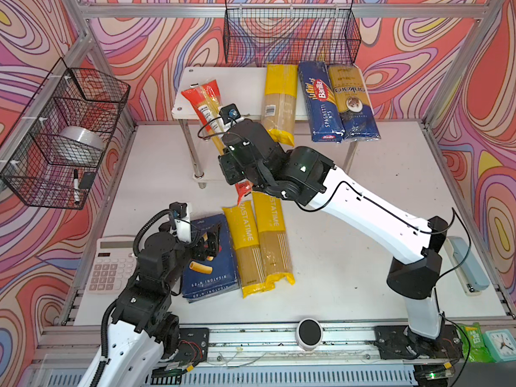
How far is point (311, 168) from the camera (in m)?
0.477
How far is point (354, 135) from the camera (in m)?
0.697
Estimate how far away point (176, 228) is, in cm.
66.6
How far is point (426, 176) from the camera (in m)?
1.088
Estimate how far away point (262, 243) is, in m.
0.893
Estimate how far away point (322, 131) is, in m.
0.684
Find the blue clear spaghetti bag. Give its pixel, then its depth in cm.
(359, 123), 70.6 cm
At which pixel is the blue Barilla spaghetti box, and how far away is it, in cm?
(327, 125), 69.1 cm
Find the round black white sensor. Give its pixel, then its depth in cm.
(309, 331), 72.4 cm
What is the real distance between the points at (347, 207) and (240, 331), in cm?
51.5
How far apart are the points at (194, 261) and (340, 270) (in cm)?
40.1
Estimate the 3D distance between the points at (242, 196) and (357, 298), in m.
0.447
